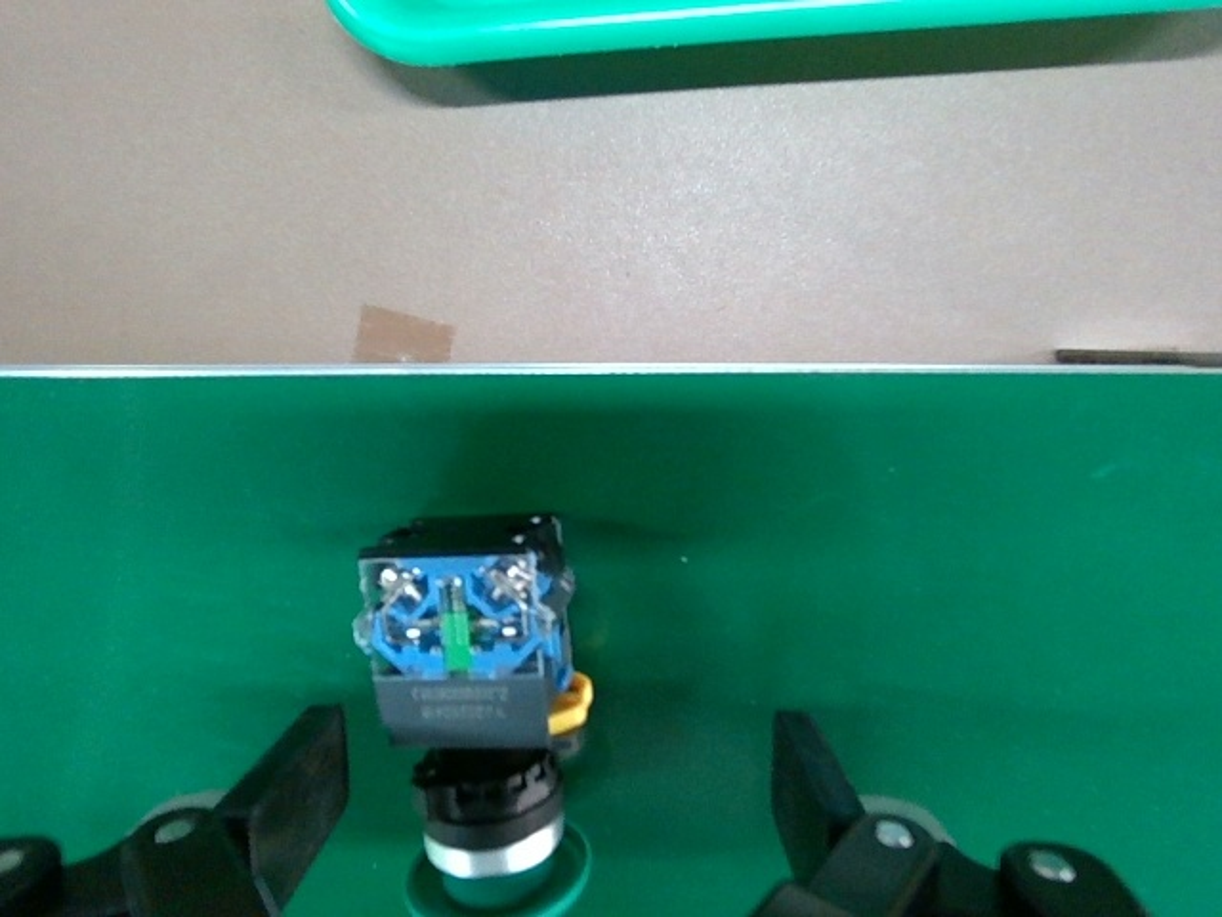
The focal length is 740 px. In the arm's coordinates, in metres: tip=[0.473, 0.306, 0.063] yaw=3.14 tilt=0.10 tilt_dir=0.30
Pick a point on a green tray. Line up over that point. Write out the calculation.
Green tray: at (961, 564)
Spot straight below the gripper: (567, 730)
Offset right in the image ≈ 0.083 m
Offset up in the image ≈ 0.039 m
Image right, in the arm's axes = (cos(yaw), sin(yaw)) = (cos(3.14), sin(3.14)) = (-1.000, 0.002)
Image up, in the arm's axes = (-sin(yaw), cos(yaw)) = (-0.002, -1.000)
Move = offset right × image right + offset up × image up = 0.083 × (-1.000, 0.002) + 0.039 × (-0.002, -1.000) = (-0.083, -0.039) m
Target = tip + move = (0.473, 0.306) + (-0.083, -0.039) = (0.390, 0.267) m
Distance to move = √((-0.083)² + (-0.039)²) = 0.092 m
Lined up already (within 0.02 m)? 0.092 ≥ 0.02, so no
